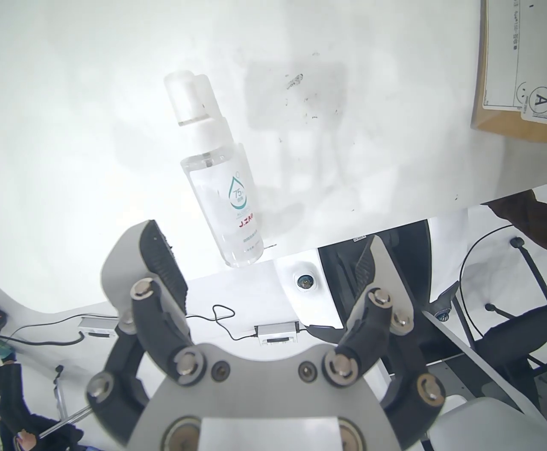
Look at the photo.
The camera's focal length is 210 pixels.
> Please tell me whether the surface at (x=122, y=208) or the surface at (x=68, y=333) is farther from the camera.
the surface at (x=68, y=333)
> Please tell me whether the surface at (x=238, y=279) or the surface at (x=152, y=101) is farther from the camera.
the surface at (x=238, y=279)
> Please tell me whether the surface at (x=472, y=299) or the surface at (x=151, y=17) is farther from the camera.
the surface at (x=472, y=299)
> What is the depth value of the surface at (x=481, y=130)? A rough figure will do.
around 14 cm
